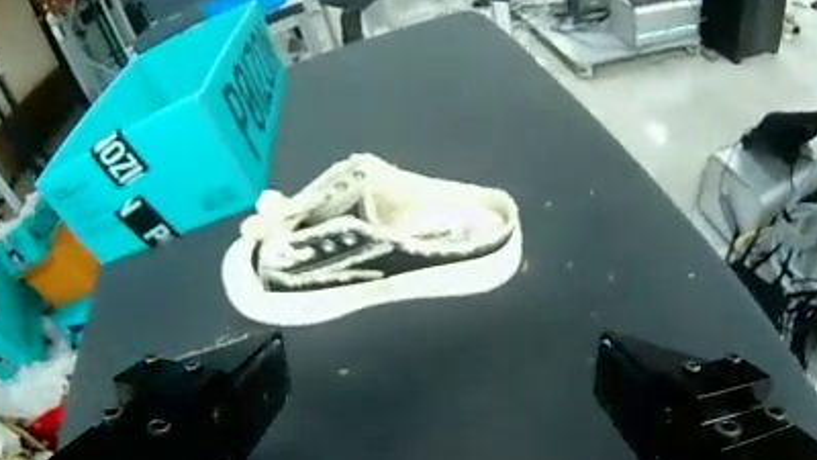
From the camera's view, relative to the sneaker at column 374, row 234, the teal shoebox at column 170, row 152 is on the left.
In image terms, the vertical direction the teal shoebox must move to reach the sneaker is down.
